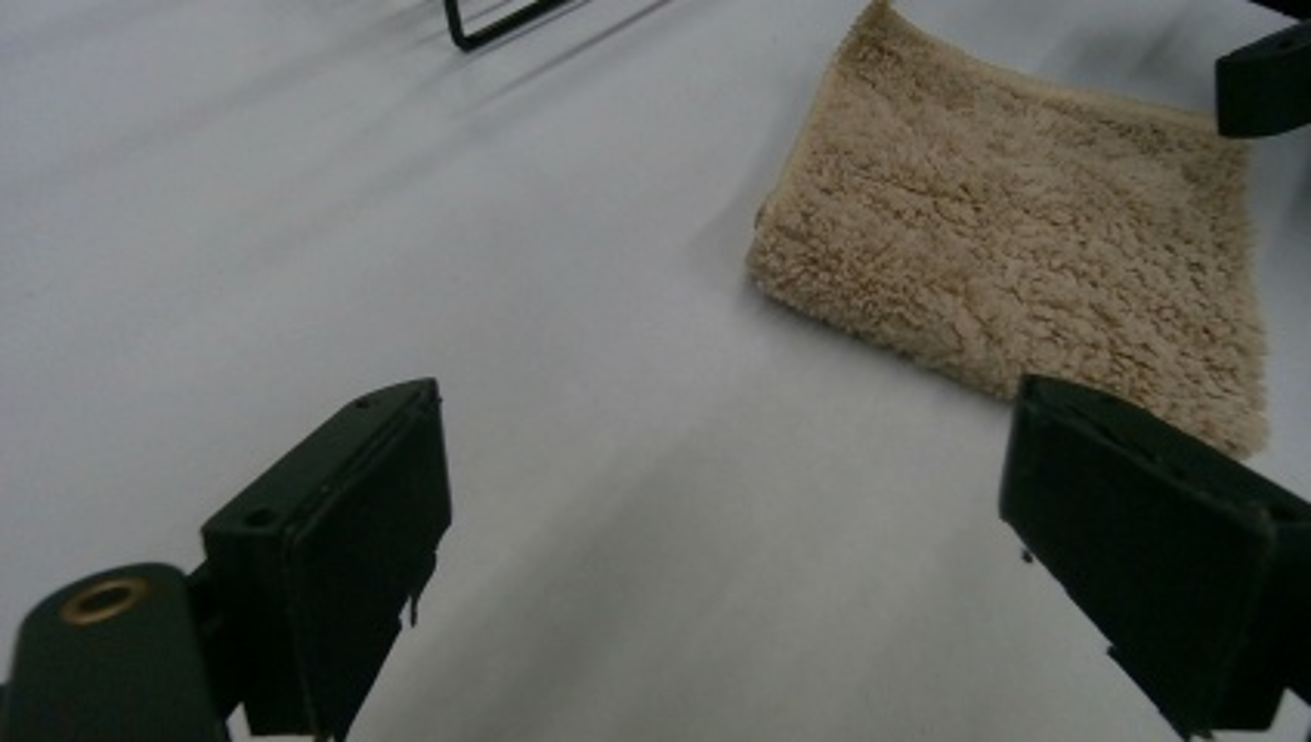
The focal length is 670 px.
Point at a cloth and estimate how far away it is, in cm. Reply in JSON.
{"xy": [1024, 261], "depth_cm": 17.4}
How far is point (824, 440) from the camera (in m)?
0.157
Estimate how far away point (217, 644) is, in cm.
6.0
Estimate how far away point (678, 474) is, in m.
0.149
